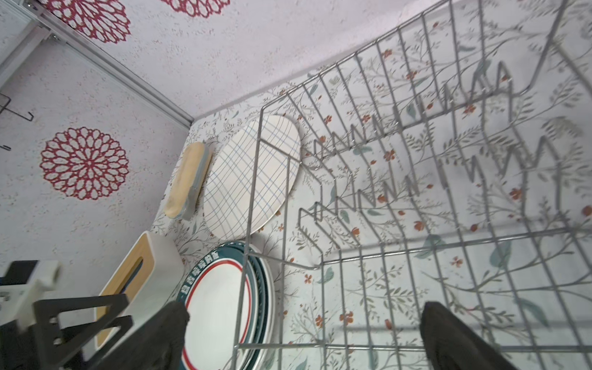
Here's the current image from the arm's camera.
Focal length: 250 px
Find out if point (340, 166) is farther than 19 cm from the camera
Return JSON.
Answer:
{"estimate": true}
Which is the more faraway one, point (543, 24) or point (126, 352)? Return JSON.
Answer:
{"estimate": "point (543, 24)"}
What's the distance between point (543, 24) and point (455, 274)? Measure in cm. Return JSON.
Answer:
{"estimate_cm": 30.8}
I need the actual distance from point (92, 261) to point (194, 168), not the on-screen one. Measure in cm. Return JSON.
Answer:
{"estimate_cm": 33.7}
